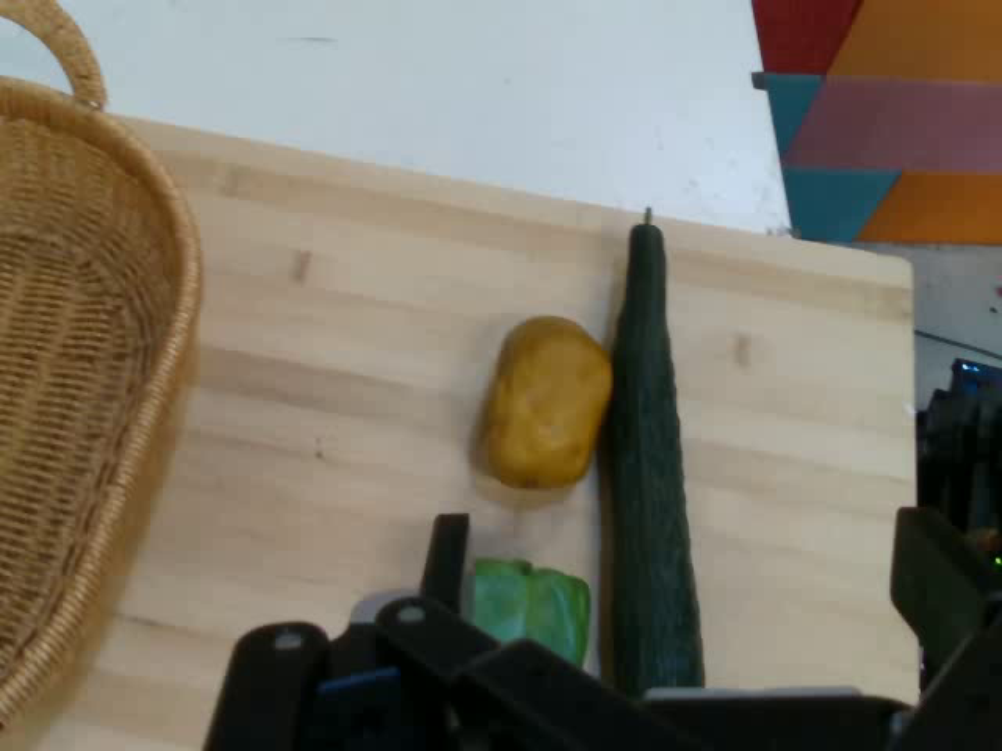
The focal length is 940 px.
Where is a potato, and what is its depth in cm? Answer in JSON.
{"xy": [544, 404], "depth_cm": 43.7}
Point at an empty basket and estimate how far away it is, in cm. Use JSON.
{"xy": [77, 391], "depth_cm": 47.1}
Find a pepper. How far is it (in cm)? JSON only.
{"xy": [534, 606], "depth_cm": 37.7}
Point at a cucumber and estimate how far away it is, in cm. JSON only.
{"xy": [652, 470], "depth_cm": 43.9}
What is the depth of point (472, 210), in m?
0.542
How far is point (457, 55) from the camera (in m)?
0.599
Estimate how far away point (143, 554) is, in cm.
44.2
